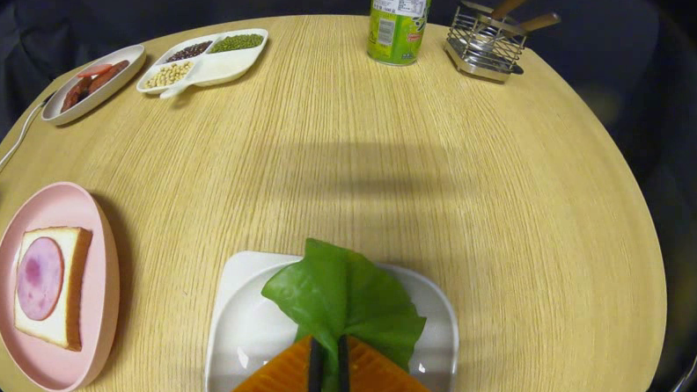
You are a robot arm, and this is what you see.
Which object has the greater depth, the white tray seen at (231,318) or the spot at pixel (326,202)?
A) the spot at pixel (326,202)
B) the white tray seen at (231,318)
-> A
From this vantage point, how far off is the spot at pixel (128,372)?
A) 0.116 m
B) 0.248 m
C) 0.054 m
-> A
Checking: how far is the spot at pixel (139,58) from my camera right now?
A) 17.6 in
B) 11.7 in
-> B
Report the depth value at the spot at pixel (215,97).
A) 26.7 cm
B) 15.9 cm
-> A
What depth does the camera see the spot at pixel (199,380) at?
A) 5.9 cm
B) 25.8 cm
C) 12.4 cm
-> C
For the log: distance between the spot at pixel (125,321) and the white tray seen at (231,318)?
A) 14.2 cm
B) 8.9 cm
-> B
